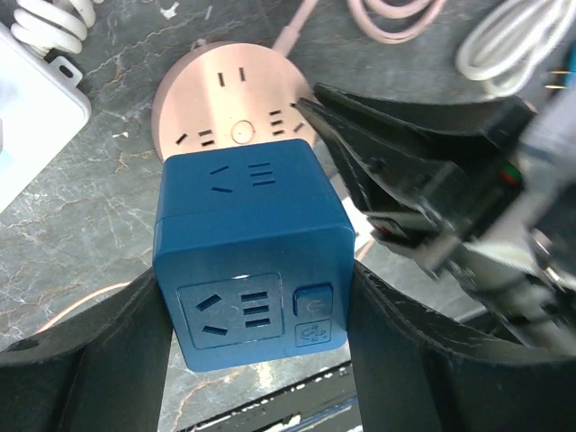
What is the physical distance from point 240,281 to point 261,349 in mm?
29

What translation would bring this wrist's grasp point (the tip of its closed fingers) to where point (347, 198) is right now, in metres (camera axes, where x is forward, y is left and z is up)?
(0.159, -0.057, 0.033)

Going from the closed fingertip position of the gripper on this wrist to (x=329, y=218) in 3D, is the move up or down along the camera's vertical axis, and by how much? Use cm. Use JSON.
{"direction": "up", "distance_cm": 1.8}

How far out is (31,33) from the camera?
17.4 centimetres

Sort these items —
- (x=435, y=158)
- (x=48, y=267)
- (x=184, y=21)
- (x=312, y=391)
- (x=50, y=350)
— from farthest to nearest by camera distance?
(x=312, y=391)
(x=48, y=267)
(x=184, y=21)
(x=435, y=158)
(x=50, y=350)

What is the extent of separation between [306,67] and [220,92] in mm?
76

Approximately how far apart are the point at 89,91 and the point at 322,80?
5.97 inches

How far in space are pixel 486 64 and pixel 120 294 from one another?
303 millimetres

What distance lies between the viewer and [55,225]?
9.39 inches

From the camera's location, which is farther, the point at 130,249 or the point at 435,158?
the point at 130,249

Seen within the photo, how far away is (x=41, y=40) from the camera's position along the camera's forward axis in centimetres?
17.6

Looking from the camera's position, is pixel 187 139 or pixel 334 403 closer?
pixel 187 139

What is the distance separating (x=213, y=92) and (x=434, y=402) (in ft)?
0.629

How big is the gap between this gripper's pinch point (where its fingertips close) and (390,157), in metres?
0.082

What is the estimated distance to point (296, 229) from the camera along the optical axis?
111 mm

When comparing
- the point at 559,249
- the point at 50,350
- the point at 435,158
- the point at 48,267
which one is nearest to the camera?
the point at 50,350

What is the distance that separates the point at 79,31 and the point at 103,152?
72mm

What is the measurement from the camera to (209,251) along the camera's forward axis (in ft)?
0.350

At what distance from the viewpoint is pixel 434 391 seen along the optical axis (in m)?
0.069

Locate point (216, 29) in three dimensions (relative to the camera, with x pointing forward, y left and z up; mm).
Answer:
(231, 43, 112)

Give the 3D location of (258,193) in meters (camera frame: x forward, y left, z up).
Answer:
(0.127, 0.010, 0.007)

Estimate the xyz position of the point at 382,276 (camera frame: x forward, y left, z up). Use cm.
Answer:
(39.1, -9.2, -6.0)

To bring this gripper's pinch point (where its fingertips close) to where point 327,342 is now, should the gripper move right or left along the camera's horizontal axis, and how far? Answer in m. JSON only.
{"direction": "right", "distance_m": 0.024}

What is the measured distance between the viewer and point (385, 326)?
0.095 meters

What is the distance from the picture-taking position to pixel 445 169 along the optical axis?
0.153 m

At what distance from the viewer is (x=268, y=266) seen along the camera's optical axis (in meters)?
0.114

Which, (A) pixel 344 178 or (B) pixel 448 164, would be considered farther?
(A) pixel 344 178
